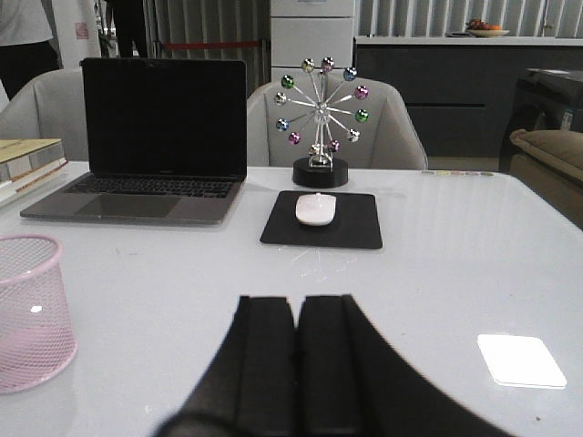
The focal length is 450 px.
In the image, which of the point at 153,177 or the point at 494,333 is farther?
the point at 153,177

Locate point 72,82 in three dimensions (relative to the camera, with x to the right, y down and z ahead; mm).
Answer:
(-578, -336, 1209)

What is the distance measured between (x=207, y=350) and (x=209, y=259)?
0.169 meters

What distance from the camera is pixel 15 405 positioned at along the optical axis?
0.344 metres

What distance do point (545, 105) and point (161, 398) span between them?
1952 millimetres

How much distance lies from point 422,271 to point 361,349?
464 millimetres

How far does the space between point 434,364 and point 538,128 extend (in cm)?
176.7

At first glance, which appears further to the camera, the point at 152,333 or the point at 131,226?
the point at 131,226

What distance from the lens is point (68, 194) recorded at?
0.742 meters

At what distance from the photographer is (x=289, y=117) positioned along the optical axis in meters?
1.056

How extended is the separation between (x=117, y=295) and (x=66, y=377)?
0.120m

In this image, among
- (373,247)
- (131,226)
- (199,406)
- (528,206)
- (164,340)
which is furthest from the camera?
(528,206)

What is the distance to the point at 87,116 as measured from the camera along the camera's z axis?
83.1 cm

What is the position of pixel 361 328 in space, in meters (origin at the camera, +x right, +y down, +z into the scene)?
(0.016, 0.026, 0.098)

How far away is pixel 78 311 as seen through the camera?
0.456 meters

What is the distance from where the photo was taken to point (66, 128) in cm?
121.2

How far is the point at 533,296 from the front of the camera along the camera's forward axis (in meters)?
0.482

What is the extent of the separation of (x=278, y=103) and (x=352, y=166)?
0.956 ft

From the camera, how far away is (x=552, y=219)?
2.206ft

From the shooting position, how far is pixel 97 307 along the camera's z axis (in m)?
0.462

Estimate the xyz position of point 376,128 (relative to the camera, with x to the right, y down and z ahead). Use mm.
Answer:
(197, -177, 1005)

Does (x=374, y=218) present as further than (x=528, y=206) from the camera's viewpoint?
No

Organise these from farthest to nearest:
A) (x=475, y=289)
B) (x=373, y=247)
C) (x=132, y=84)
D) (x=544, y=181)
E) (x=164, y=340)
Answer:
(x=544, y=181) > (x=132, y=84) > (x=373, y=247) > (x=475, y=289) > (x=164, y=340)
